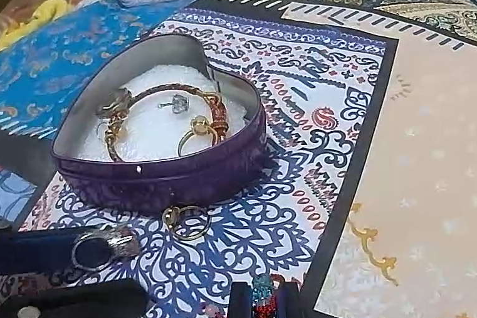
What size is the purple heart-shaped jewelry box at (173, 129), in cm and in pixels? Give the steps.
True size ≈ 8.6 cm
Edges: (109, 208), (221, 71)
Size in the image = √((221 - 109)² + (208 - 71)²) = 177 px
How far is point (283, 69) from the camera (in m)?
0.228
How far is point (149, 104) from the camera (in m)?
0.189
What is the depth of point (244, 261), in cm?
15.3
